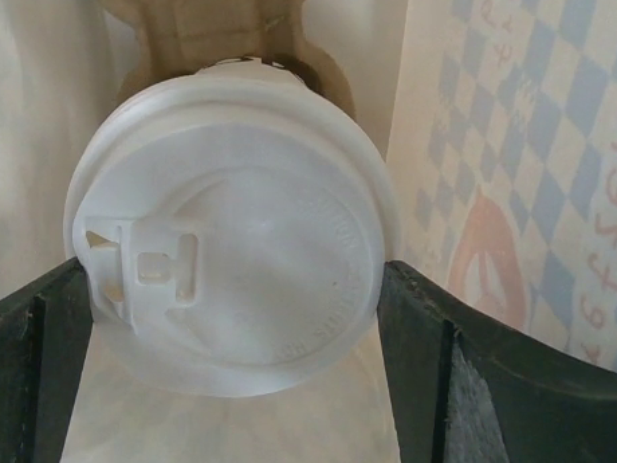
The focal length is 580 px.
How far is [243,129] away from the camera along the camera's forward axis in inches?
4.89

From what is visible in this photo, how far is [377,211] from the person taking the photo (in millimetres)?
141

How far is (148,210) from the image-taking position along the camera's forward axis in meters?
0.130

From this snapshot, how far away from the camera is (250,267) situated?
0.464ft

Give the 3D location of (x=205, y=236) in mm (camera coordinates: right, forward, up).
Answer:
(-25, 136, -1)

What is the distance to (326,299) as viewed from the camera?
14.7cm

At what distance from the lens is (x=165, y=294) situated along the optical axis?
141 millimetres

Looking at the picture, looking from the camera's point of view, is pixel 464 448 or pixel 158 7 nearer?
pixel 464 448

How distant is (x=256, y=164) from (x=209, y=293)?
0.036 meters

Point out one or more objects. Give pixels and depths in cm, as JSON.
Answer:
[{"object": "takeout coffee", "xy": [232, 230], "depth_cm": 13.7}]

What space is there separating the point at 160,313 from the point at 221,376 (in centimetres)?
2.5

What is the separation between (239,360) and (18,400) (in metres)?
0.064

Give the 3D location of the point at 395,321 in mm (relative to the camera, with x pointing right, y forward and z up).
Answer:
(19, 130, -19)

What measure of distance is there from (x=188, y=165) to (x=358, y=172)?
0.130 feet

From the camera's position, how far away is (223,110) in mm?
126

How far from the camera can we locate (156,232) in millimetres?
133

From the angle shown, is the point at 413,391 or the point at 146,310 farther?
the point at 146,310

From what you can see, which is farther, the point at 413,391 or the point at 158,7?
the point at 158,7
